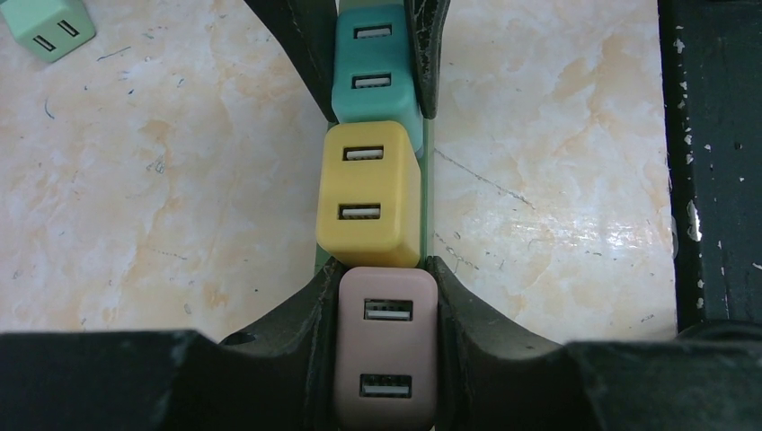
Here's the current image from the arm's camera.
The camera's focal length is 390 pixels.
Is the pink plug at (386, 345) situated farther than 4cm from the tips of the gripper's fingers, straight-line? yes
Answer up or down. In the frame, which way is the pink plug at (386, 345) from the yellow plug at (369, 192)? down
